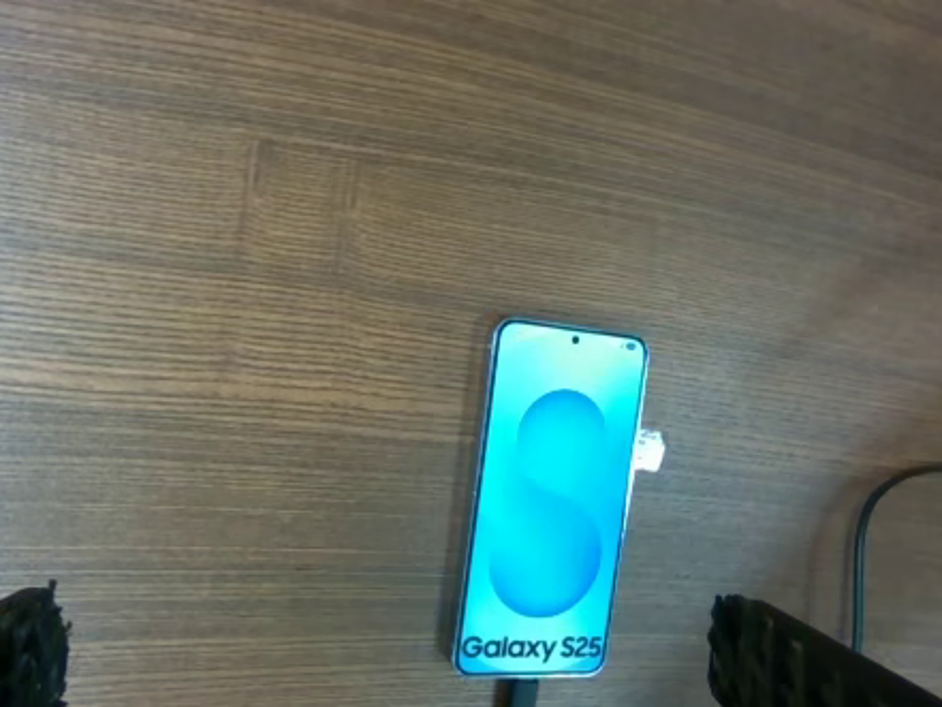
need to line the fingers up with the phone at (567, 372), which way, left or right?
Right

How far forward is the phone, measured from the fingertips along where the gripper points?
184 millimeters

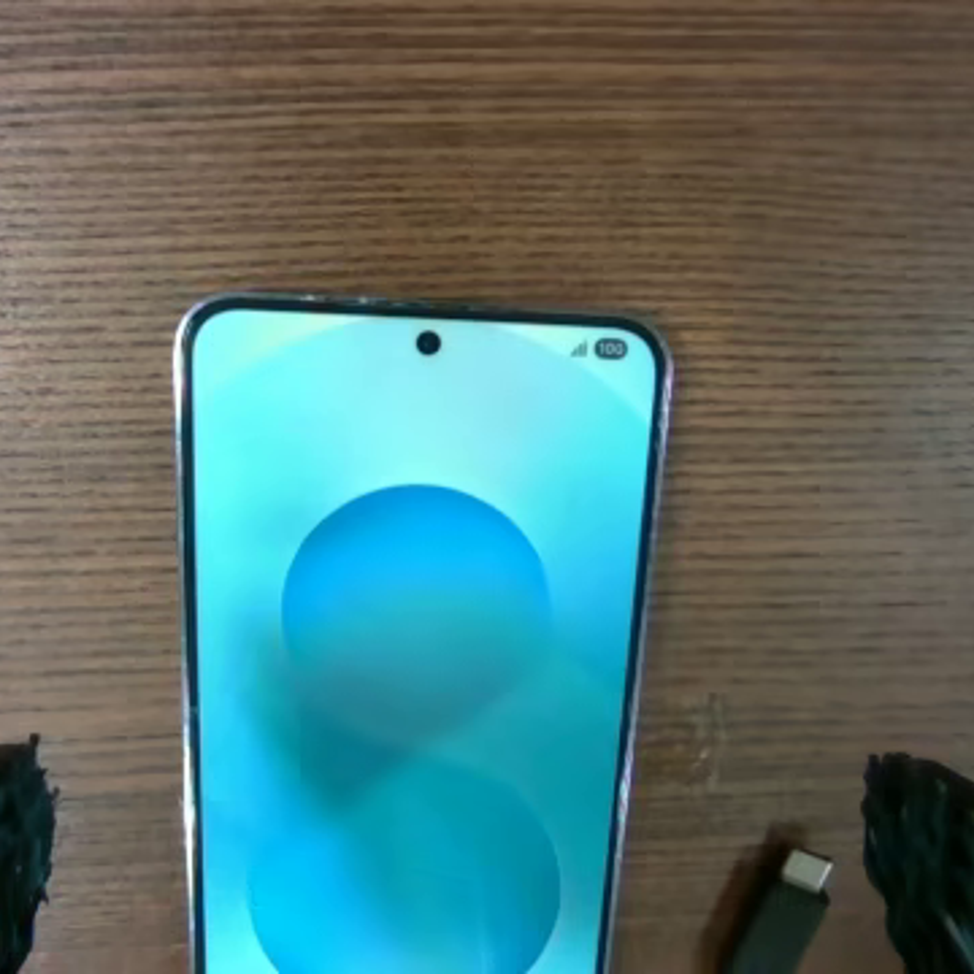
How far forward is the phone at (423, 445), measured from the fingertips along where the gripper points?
46 millimeters

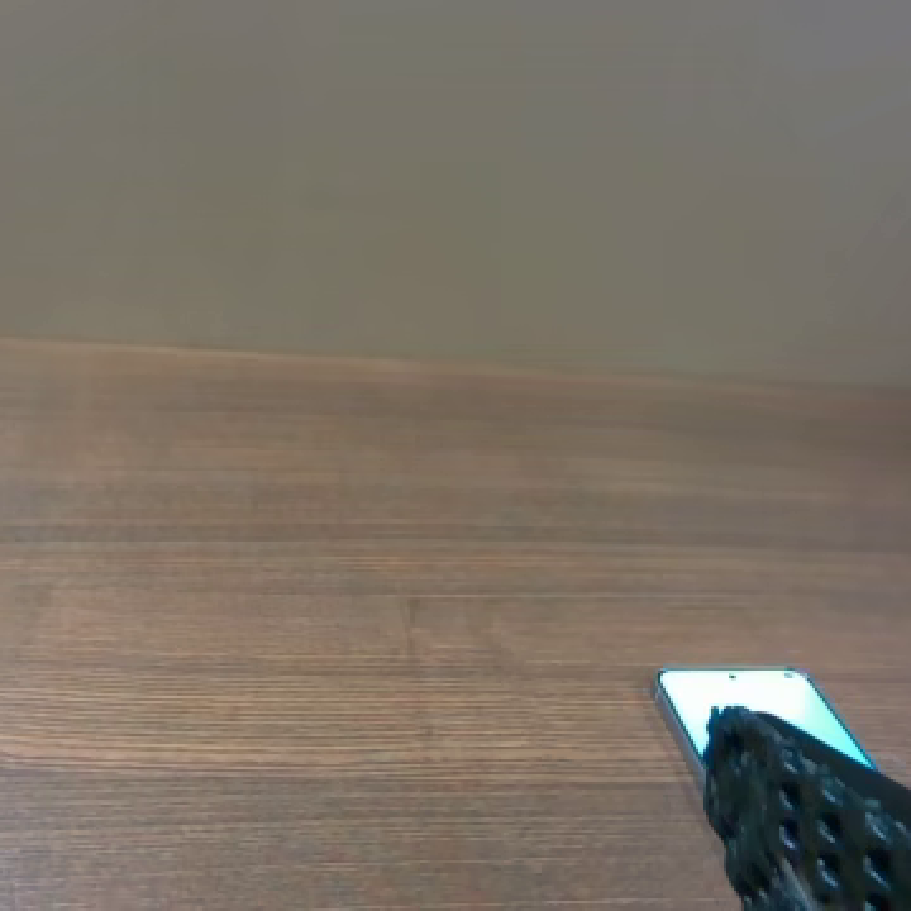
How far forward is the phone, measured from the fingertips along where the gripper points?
196 millimeters

